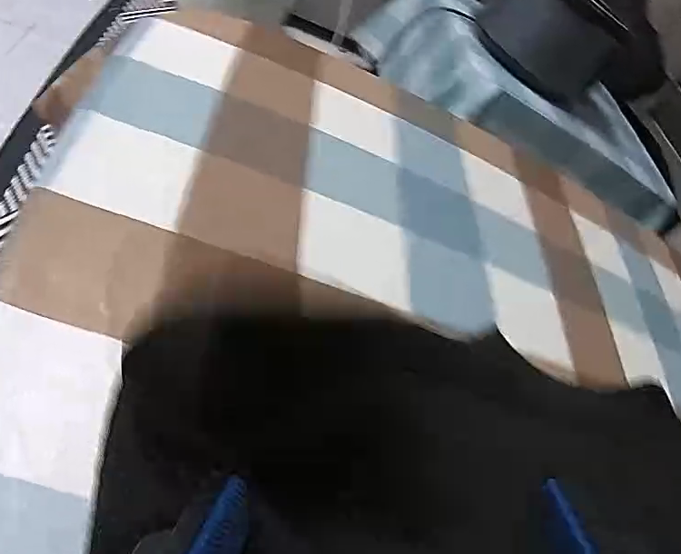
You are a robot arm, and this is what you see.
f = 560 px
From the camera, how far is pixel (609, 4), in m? about 1.435 m
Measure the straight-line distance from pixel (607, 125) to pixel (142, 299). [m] about 1.269 m
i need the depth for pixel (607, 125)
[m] about 1.209 m
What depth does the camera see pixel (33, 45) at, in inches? about 42.2 in
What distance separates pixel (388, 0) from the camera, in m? about 1.414 m
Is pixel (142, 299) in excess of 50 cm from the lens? no
